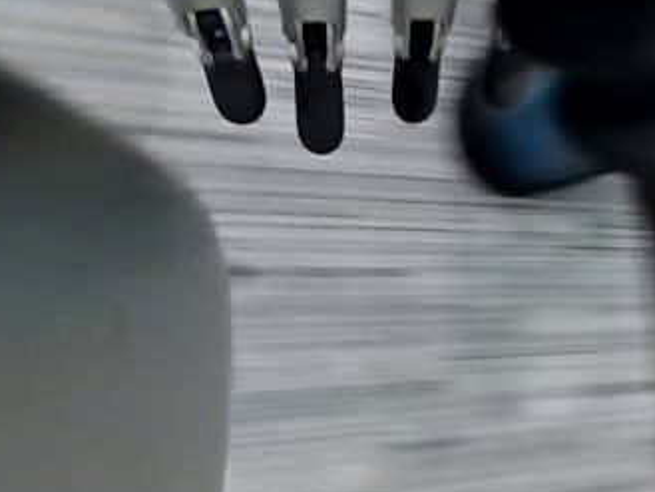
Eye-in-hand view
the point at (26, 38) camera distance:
56.1 centimeters
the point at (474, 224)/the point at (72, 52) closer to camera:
the point at (72, 52)
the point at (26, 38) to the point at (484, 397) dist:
56.5 centimeters
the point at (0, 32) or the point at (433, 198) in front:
the point at (0, 32)
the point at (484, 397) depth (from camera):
64.3 centimeters
